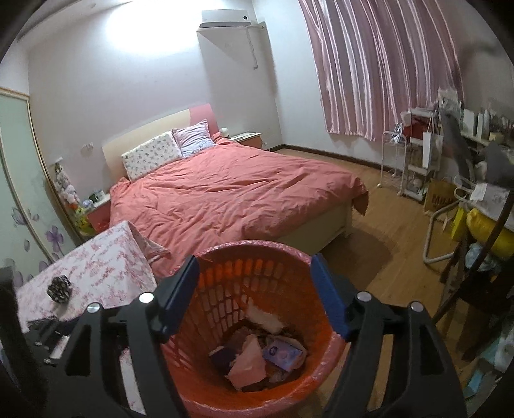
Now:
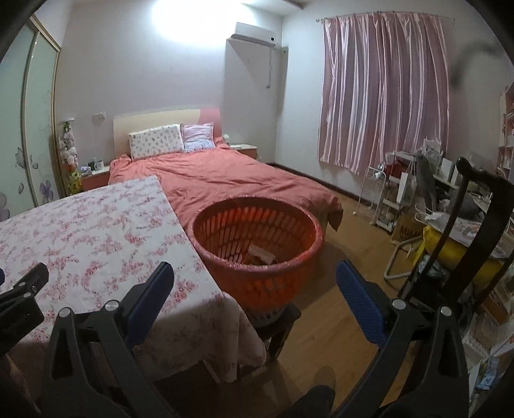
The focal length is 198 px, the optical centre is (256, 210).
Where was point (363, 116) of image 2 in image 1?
[365, 75]
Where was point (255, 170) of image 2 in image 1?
[260, 163]
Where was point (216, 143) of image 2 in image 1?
[214, 140]
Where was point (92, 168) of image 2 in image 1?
[94, 200]
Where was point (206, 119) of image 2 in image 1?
[197, 118]
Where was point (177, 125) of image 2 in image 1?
[168, 133]
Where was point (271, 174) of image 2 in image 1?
[278, 164]
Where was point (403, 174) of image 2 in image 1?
[425, 134]
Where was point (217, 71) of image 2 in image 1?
[196, 66]
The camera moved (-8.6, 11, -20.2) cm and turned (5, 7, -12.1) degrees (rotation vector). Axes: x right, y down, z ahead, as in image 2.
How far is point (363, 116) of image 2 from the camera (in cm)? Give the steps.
Match in image 1: (365, 75)
Lens distortion: too large to triangulate
Depth by eye ≈ 192.5 cm
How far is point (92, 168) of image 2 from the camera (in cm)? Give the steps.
Match in image 1: (94, 200)
Lens distortion: too large to triangulate
Depth by eye ≈ 174.9 cm
